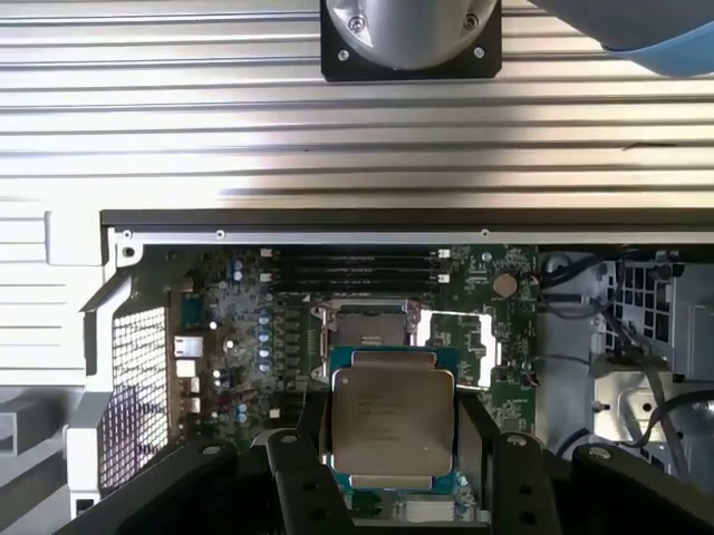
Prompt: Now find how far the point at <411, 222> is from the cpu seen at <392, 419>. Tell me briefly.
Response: I'd say 11 cm.

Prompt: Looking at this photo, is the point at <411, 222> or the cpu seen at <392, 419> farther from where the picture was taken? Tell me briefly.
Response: the point at <411, 222>

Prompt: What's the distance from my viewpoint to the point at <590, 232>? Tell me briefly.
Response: Roughly 23 cm.

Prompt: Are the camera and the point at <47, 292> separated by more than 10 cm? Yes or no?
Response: Yes

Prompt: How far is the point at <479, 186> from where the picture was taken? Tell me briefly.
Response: Maybe 22 cm.

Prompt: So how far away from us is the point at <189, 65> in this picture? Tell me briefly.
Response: I'd estimate 22 cm.

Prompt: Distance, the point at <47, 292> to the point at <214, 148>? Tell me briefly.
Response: The distance is about 13 cm.

